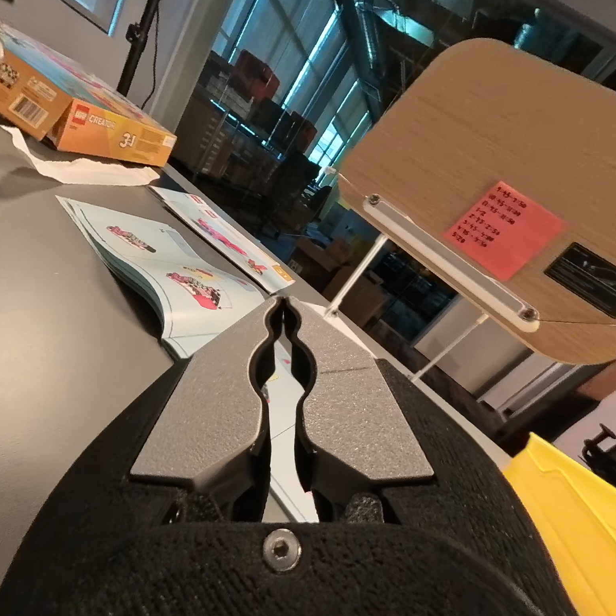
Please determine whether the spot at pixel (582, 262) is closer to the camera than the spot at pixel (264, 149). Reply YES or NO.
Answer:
YES
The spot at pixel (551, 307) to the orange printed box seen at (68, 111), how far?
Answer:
~21.0 inches
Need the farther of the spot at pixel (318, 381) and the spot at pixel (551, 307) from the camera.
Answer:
the spot at pixel (551, 307)
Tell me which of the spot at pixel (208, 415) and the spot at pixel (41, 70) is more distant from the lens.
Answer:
the spot at pixel (41, 70)
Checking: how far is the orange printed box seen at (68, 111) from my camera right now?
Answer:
~13.5 inches
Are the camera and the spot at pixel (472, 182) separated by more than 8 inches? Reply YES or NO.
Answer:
YES
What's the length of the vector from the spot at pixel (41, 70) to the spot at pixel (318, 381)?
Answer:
~18.6 inches
